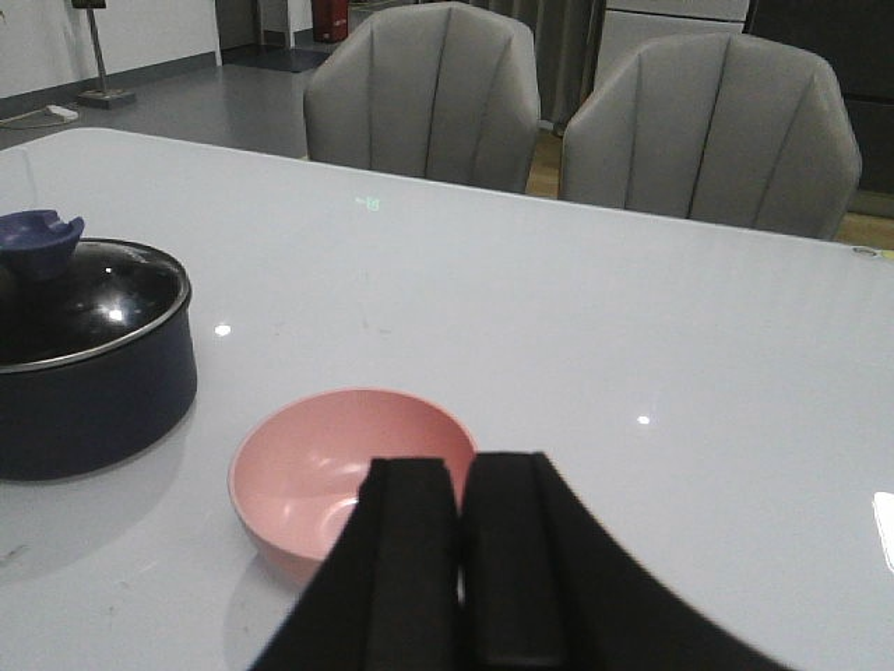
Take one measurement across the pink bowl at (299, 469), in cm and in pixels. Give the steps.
Actual span ≈ 12.9 cm
Opposite edges: (243, 521), (446, 414)
Span in pixels = sqrt((446 - 243)^2 + (521 - 414)^2) = 229 px
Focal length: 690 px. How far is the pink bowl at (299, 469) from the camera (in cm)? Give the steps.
Distance from the camera = focal length * actual span / span in pixels = 690 * 12.9 / 229 = 38.9 cm
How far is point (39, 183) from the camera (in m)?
0.87
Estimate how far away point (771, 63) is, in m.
1.20
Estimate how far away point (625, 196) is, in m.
1.30
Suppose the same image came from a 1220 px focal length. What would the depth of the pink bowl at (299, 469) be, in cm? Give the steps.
Distance from the camera = focal length * actual span / span in pixels = 1220 * 12.9 / 229 = 68.7 cm
